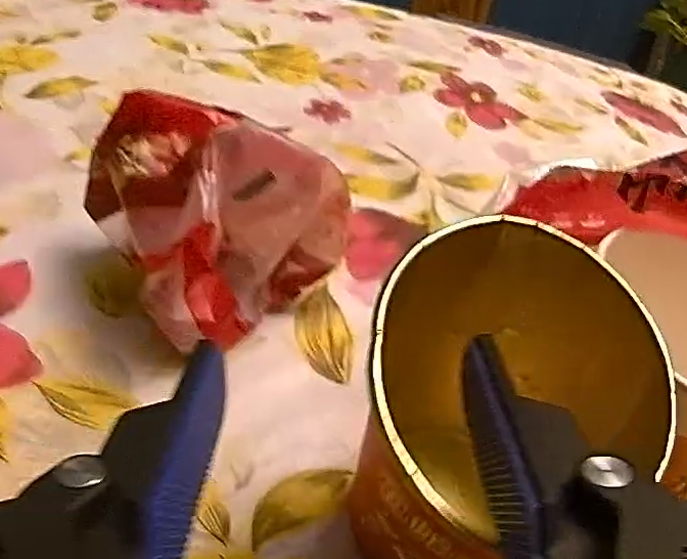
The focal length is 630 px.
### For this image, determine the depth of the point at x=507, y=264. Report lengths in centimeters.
approx. 13.9 cm

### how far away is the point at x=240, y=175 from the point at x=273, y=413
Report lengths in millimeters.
approx. 76 mm

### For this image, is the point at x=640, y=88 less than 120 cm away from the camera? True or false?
true

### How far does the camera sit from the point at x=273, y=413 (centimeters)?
approx. 19.7 cm

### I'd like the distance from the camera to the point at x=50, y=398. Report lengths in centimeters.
approx. 17.9 cm

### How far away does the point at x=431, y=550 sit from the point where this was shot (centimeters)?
approx. 11.9 cm

